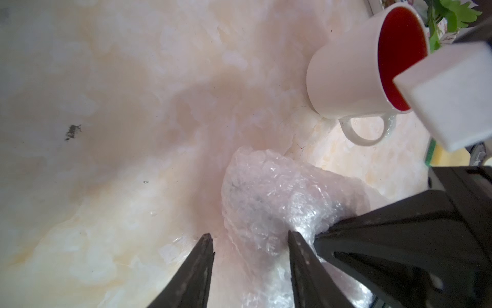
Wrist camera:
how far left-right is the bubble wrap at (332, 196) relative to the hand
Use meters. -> 0.06 m right.
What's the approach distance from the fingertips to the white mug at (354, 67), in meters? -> 0.10 m.
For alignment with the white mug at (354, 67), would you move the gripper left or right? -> Right.
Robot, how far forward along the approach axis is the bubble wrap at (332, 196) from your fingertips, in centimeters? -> 3 cm.
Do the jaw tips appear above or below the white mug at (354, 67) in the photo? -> Below.
